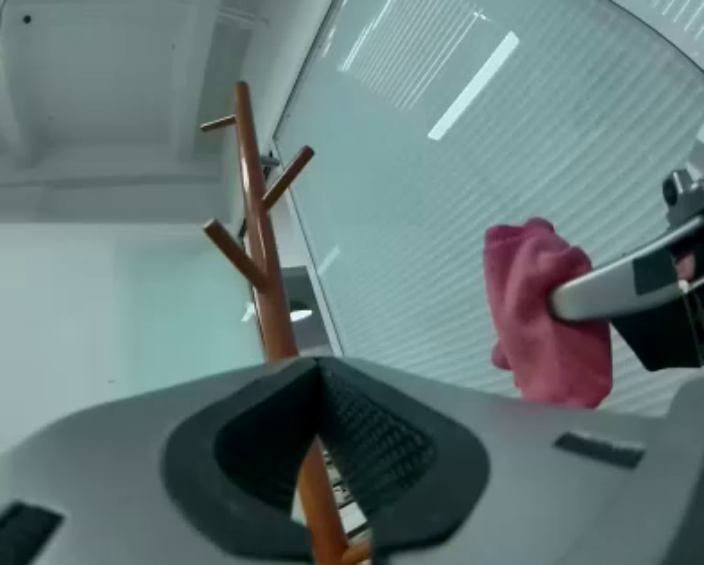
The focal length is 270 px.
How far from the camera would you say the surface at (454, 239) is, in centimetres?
53.4 cm

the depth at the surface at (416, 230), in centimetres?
60.5 cm

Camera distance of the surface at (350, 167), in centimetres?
75.5 cm

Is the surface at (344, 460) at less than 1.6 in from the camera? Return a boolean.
False

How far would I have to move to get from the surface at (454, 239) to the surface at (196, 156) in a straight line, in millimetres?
2328 mm

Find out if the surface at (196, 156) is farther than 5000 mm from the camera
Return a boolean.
False

